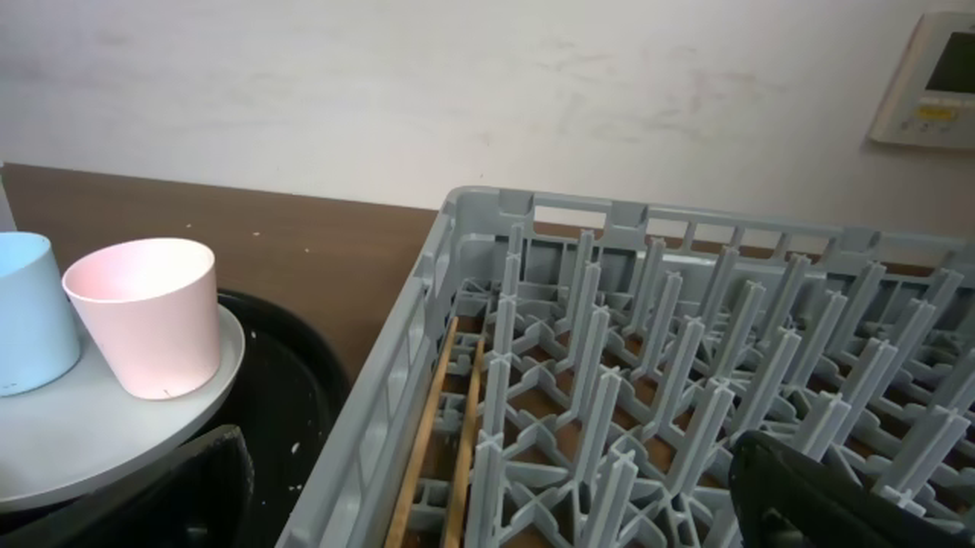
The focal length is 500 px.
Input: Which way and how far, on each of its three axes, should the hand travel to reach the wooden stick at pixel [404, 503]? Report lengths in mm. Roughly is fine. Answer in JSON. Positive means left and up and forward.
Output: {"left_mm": 40, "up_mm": -138, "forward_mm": 106}
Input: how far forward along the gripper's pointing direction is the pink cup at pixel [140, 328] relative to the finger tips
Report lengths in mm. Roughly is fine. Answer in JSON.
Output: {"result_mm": 163}
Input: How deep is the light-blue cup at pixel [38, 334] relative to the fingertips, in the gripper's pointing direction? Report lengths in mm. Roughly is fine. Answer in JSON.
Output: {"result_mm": 188}
